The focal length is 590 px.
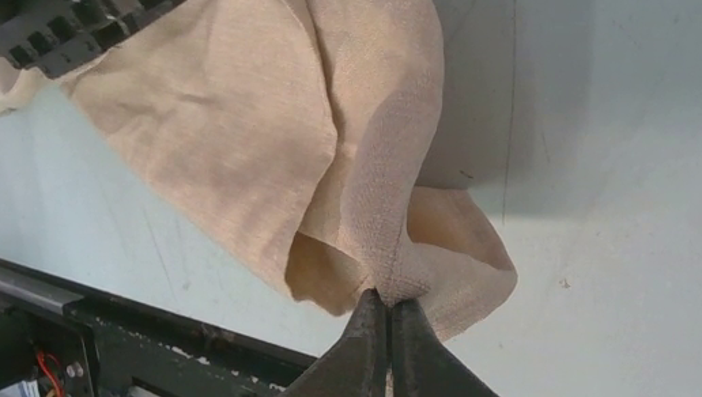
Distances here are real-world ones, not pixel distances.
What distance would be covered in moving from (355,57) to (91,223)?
28.9cm

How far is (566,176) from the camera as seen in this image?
22.8 centimetres

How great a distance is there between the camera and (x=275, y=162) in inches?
11.85

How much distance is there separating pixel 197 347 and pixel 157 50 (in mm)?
195

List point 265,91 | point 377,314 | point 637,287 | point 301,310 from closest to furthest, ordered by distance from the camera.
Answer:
point 377,314, point 637,287, point 265,91, point 301,310

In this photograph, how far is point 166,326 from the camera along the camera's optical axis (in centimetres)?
43.1

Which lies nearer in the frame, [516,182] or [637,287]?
[637,287]

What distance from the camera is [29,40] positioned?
20.4 cm

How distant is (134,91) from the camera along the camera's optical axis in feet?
1.232

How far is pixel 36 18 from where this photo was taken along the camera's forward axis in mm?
190

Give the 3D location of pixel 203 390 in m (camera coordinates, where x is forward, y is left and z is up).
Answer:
(0.405, 0.101, -0.133)

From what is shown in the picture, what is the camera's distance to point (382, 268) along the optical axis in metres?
0.136

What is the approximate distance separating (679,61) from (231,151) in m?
0.219

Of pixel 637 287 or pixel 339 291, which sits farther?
pixel 339 291

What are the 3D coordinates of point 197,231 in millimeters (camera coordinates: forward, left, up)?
(375, 95, -21)

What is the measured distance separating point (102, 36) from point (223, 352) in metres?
0.251

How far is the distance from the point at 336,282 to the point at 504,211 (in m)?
0.084

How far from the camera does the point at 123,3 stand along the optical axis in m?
0.183

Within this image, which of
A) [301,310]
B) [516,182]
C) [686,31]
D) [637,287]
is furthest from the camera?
[301,310]

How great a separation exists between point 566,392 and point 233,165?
20.2cm

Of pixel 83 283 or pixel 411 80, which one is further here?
pixel 83 283

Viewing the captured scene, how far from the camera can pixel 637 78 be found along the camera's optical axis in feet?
0.675

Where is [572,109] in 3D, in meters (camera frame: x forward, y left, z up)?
(0.222, -0.085, 0.034)
